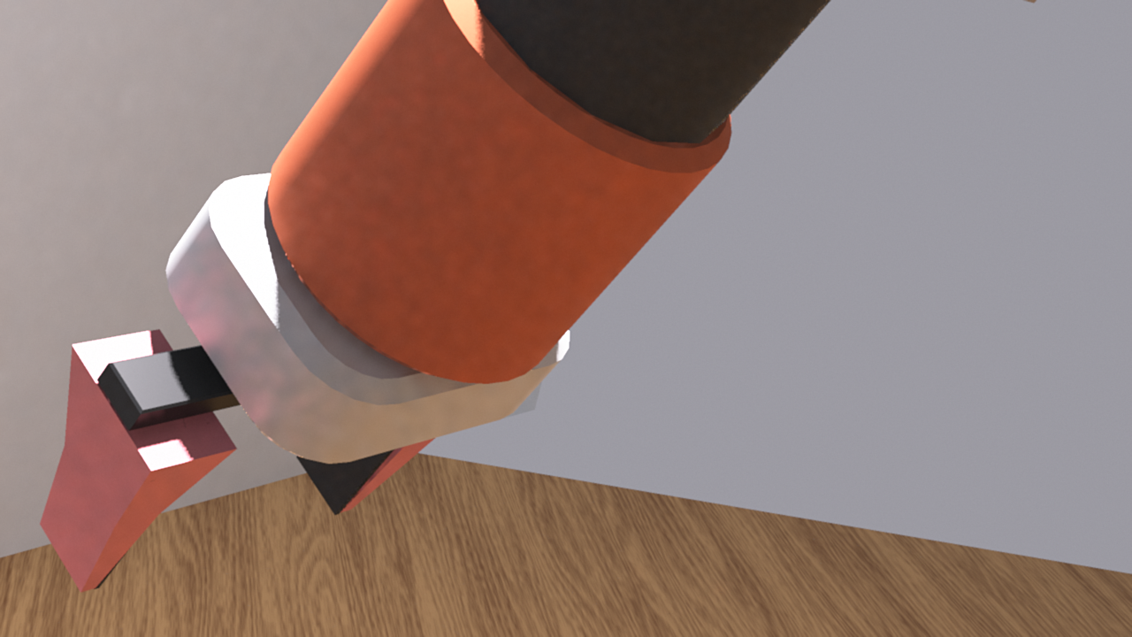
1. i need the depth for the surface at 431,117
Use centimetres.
About 32.1 centimeters
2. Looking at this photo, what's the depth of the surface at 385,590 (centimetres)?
About 354.5 centimeters
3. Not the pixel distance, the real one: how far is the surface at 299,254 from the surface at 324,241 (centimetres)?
About 0.7 centimeters
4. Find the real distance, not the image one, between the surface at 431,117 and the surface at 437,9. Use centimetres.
About 1.8 centimeters
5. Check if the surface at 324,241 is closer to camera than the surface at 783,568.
Yes
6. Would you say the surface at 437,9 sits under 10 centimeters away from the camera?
No
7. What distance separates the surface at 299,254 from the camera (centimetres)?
About 34.5 centimeters
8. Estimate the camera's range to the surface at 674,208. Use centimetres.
About 34.1 centimeters
